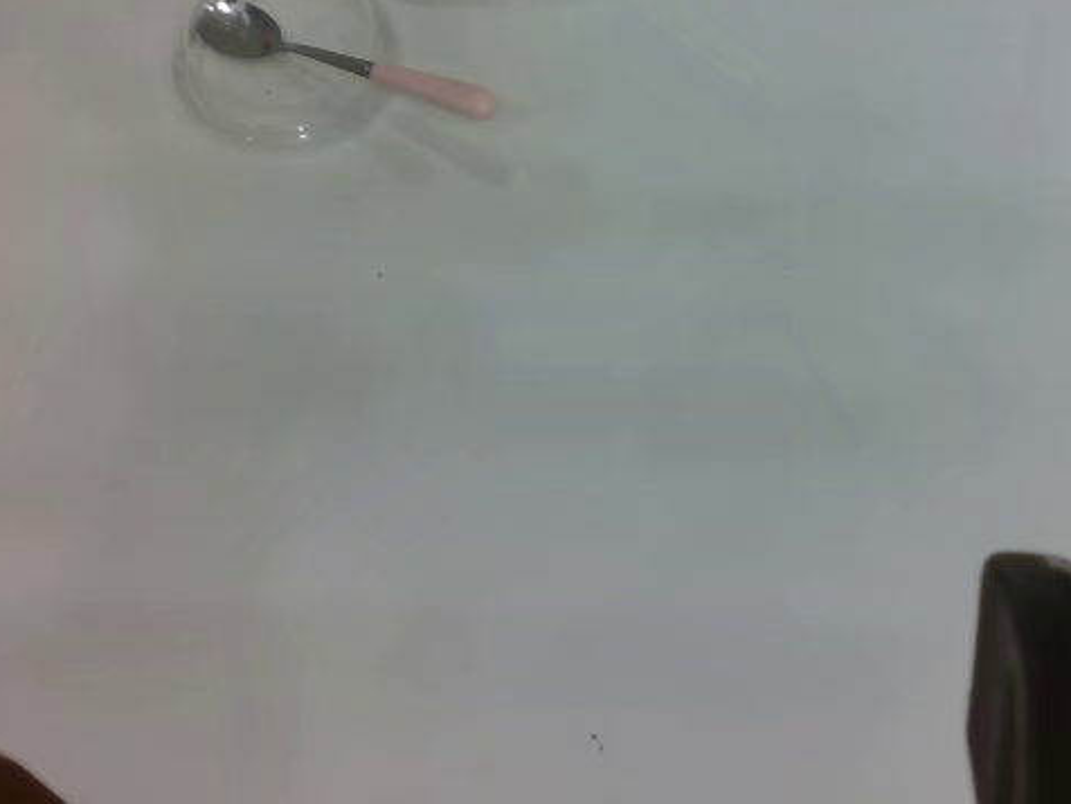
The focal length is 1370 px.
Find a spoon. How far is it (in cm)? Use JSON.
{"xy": [230, 25], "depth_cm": 55.8}
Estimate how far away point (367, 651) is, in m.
0.448
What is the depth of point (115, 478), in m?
0.471
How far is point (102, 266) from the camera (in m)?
0.508
